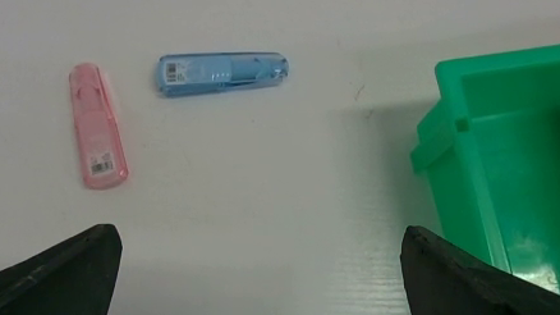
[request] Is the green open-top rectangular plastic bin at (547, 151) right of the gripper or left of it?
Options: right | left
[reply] right
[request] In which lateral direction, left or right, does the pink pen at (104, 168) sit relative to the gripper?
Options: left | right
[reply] left
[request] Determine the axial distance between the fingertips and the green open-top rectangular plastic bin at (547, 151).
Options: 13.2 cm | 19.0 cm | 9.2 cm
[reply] 13.2 cm
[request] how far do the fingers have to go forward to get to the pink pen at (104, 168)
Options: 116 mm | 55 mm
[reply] 116 mm
